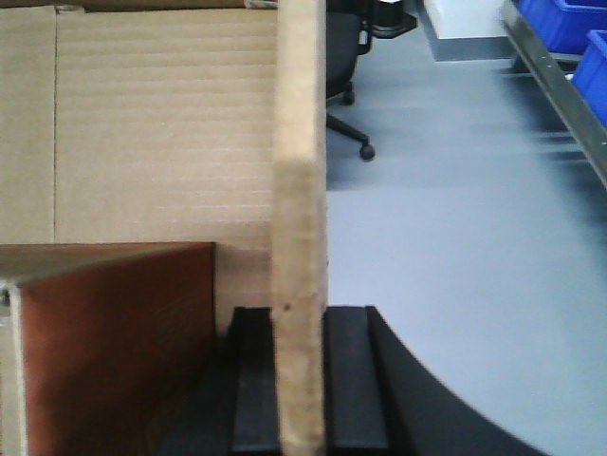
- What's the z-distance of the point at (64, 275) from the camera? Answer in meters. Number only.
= 0.112
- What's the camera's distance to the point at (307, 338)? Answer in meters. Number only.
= 0.075
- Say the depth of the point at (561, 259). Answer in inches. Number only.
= 45.6
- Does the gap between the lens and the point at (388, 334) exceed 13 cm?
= No
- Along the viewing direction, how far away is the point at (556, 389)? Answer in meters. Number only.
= 1.056
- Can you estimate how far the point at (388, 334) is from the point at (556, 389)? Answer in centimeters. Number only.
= 116.6
